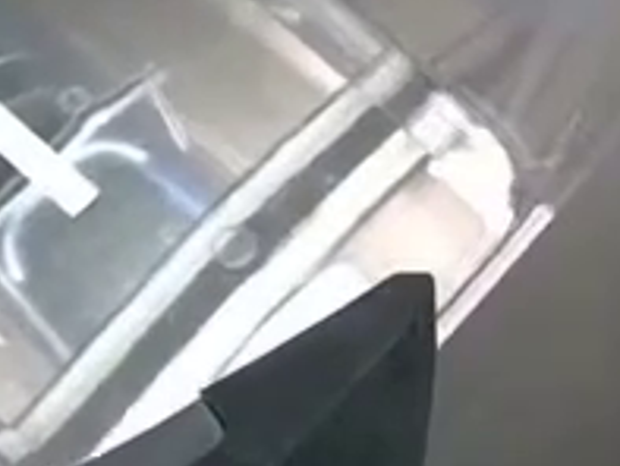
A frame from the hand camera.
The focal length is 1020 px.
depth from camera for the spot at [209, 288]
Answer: Around 293mm.
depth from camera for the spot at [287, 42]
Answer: Around 310mm.
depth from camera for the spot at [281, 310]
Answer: Around 289mm.
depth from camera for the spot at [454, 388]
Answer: Around 281mm.
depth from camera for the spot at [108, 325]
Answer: Around 292mm.
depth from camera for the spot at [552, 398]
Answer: Around 278mm.
